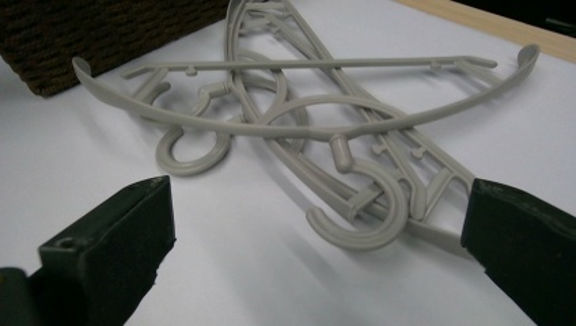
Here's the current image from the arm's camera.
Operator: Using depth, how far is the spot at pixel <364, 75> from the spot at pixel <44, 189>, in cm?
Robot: 31.0
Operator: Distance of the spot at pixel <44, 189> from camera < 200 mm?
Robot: No
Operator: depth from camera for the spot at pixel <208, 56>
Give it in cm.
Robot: 34.5
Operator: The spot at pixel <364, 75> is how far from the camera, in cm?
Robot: 30.7
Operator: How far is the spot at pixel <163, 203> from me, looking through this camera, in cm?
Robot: 7.3
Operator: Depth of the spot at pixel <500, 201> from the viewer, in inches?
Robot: 3.0
